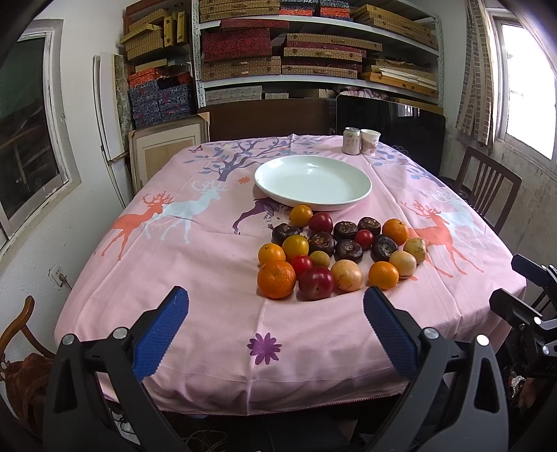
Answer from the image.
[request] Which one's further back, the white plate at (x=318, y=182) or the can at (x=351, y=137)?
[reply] The can is the more distant one.
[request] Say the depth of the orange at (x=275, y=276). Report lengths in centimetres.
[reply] That's 23.3 centimetres.
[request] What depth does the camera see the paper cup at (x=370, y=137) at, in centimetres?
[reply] The camera is 62.9 centimetres from the paper cup at (x=370, y=137).
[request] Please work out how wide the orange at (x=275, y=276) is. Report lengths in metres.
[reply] Roughly 0.044 metres.
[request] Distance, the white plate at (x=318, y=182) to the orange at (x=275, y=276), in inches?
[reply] 12.3 inches
